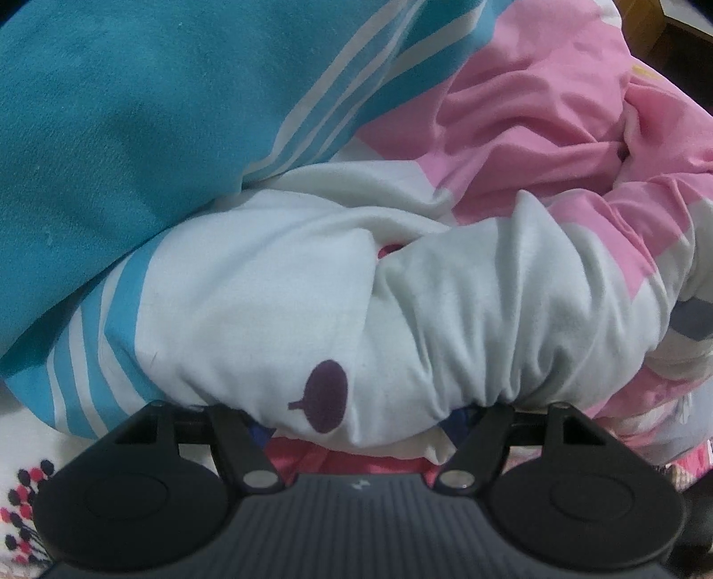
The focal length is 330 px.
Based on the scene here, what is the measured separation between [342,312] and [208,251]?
0.044m

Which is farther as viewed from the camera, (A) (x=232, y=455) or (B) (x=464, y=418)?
(B) (x=464, y=418)

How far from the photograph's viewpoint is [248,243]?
94 millimetres

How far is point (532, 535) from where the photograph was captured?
0.040 meters

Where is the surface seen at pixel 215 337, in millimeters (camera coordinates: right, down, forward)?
(-38, 9, 82)

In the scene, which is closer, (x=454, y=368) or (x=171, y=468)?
(x=171, y=468)

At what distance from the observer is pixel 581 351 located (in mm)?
81

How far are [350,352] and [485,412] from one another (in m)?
0.045

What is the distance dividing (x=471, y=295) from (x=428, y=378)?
0.085ft

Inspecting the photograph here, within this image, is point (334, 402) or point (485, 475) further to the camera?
point (334, 402)

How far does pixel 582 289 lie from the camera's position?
0.081 m

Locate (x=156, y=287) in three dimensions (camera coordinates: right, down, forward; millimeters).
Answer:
(-59, -5, 83)

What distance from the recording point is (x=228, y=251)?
9.2cm

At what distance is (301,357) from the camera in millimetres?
84

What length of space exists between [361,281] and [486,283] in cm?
3.6

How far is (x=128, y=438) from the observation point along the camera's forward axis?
0.230 ft

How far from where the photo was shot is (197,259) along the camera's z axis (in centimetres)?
8.9

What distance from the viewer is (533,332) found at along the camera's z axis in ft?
0.275

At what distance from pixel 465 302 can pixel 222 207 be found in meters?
0.089

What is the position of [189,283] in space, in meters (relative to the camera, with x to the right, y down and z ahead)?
(-0.048, -0.006, 0.085)

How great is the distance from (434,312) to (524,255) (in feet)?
0.104
